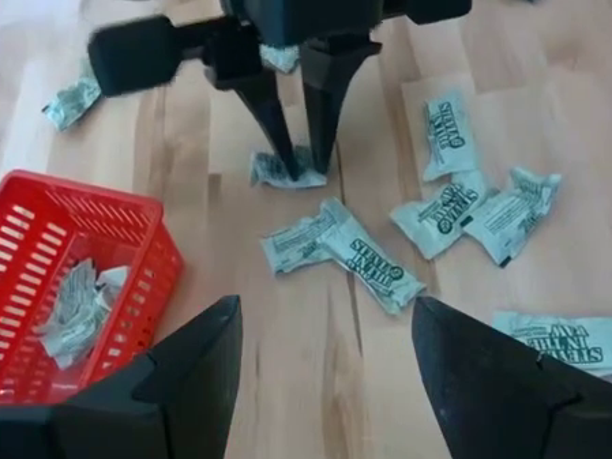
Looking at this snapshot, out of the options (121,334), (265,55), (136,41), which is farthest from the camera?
(265,55)

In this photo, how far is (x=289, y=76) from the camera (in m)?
0.309

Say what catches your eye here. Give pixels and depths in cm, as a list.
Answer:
- red basket (12,282): 25.7 cm

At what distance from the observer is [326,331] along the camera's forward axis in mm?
233

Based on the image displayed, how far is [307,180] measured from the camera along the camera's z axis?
10.56 inches

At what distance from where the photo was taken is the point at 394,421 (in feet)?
0.688

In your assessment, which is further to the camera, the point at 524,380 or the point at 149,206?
the point at 149,206

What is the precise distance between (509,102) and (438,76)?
46 millimetres

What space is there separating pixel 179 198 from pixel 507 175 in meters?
0.198

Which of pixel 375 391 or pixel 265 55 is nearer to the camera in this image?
pixel 375 391

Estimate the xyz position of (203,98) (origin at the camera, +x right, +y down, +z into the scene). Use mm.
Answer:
(-74, -94, 317)

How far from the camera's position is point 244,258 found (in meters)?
0.260

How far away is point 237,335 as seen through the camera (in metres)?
0.094

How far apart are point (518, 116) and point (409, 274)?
11.7 cm

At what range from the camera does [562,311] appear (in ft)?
0.706

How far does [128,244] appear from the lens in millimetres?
273

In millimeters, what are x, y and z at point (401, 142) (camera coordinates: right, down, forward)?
(57, -52, 270)

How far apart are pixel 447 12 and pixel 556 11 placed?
111mm
